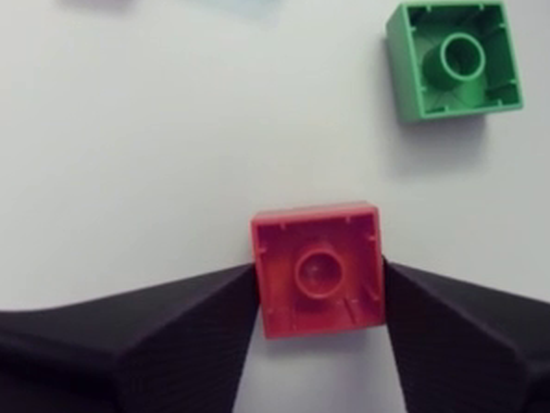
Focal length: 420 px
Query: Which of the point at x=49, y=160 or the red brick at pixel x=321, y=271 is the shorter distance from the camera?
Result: the red brick at pixel x=321, y=271
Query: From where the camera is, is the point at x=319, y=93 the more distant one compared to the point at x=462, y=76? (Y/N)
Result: Y
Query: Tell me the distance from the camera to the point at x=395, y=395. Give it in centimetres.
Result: 13.1 cm
